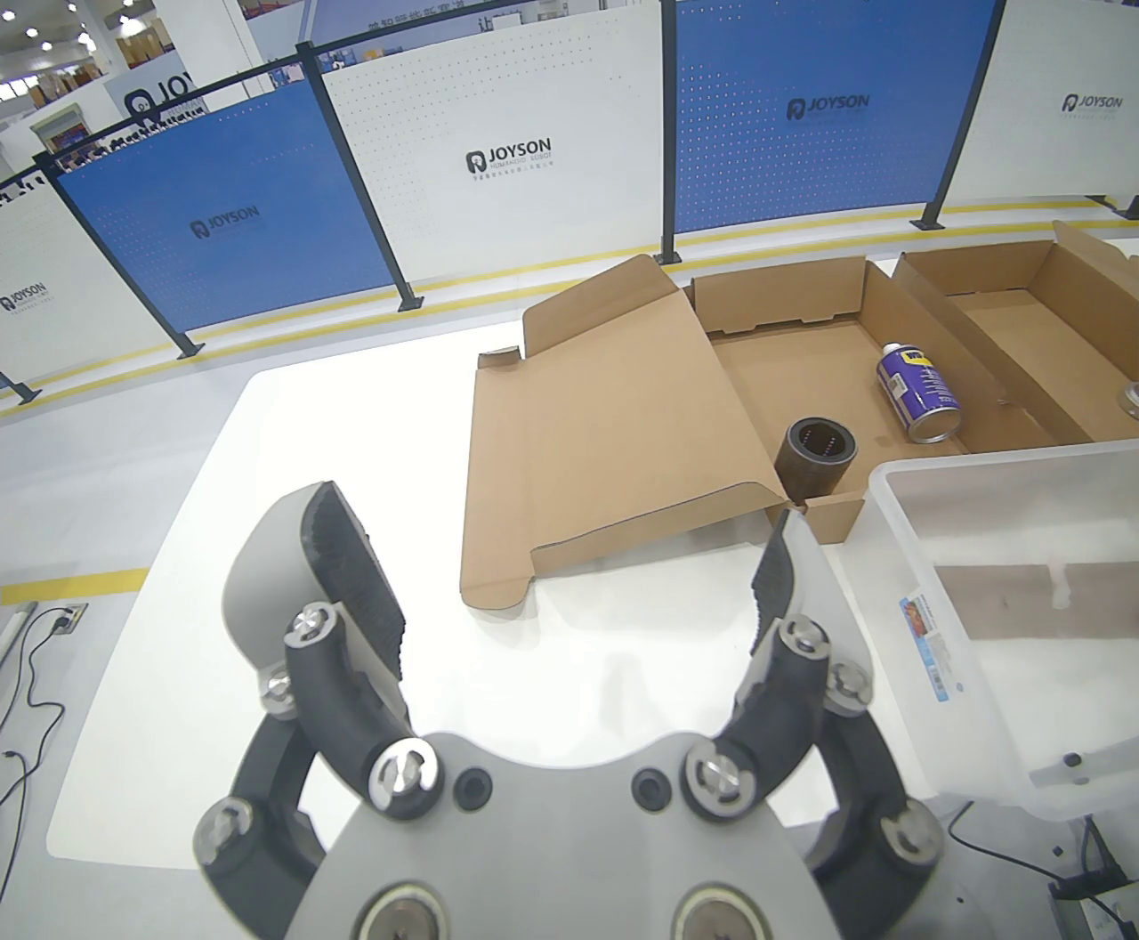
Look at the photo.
Would it be a mistake to say the spray can seen at (927,409) is smaller than the brown cardboard box seen at (615,439)? Answer in JSON. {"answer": "no"}
If a label said the spray can seen at (927,409) is longer than the brown cardboard box seen at (615,439), would the label be inaccurate? Answer in JSON. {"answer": "yes"}
